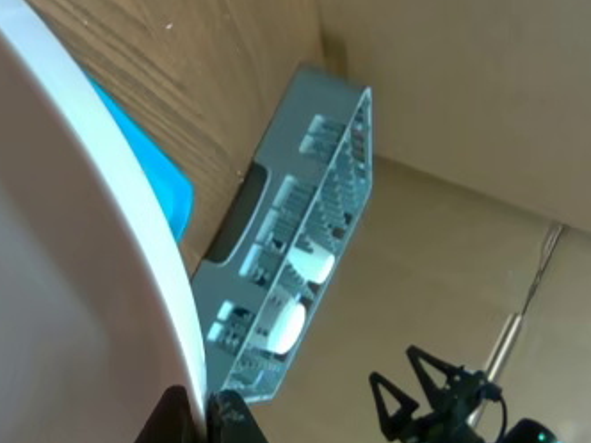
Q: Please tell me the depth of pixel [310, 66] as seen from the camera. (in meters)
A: 0.832 m.
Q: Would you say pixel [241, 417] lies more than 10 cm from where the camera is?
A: Nope.
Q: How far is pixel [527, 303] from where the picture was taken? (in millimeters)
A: 1196 mm.
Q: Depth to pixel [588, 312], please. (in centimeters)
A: 117.8 cm.
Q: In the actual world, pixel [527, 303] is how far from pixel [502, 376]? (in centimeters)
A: 14.8 cm.
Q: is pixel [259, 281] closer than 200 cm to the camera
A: Yep.
